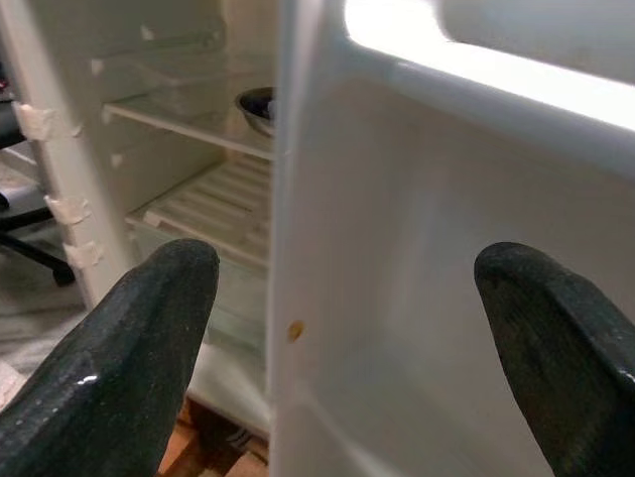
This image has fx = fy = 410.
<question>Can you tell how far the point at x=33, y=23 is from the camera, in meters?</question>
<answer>The estimated depth of the point at x=33, y=23 from the camera is 0.452 m.</answer>
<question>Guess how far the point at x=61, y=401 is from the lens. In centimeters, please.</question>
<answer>Measured from the camera, the point at x=61, y=401 is 5.2 cm away.</answer>
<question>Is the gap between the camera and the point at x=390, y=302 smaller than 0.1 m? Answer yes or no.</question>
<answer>No</answer>
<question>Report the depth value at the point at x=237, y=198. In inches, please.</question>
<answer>The distance between the lens and the point at x=237, y=198 is 27.1 in.</answer>
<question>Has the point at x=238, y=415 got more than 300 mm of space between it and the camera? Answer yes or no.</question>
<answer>Yes</answer>
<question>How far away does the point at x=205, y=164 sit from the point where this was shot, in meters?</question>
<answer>The distance from the camera to the point at x=205, y=164 is 0.798 m.</answer>
